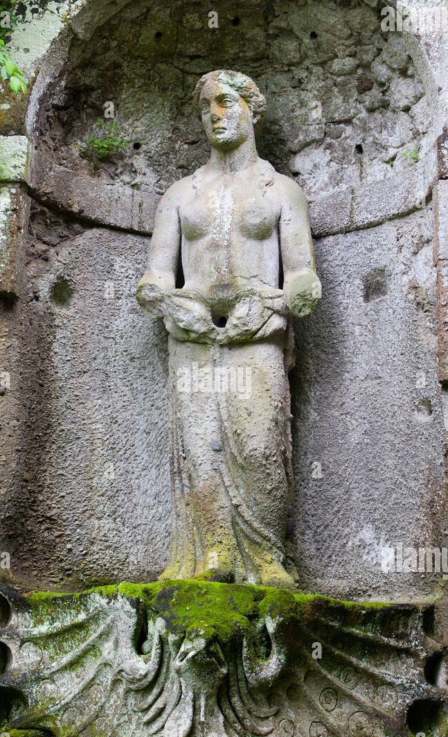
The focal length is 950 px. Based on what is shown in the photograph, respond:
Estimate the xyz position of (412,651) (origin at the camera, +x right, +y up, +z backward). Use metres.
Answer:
(0.88, -1.32, -4.41)

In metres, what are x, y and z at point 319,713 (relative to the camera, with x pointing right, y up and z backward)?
(0.42, -1.51, -4.12)

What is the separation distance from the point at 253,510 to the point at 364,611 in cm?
72

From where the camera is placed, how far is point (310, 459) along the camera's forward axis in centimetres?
538

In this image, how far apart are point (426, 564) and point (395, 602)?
285 mm

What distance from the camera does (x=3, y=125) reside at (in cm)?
521

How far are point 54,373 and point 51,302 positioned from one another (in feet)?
1.36

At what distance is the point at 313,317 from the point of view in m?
5.60

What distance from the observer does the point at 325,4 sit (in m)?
5.73

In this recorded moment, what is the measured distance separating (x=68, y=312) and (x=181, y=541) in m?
1.55

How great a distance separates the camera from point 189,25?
233 inches

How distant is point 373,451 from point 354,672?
132 centimetres

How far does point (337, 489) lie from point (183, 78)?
2741 mm

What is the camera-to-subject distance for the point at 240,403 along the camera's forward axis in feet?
15.6

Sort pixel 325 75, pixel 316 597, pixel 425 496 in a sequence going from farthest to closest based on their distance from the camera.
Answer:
pixel 325 75
pixel 425 496
pixel 316 597

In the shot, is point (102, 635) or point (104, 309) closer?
point (102, 635)

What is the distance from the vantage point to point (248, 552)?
4.62 m

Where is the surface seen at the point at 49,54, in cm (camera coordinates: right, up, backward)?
(-97, 174, -537)

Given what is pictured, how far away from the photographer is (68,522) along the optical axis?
5099 millimetres

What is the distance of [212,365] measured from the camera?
16.1 feet

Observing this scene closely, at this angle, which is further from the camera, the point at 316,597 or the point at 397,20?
the point at 397,20

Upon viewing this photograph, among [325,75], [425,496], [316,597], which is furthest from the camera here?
[325,75]

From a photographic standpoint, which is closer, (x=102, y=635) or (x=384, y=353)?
(x=102, y=635)
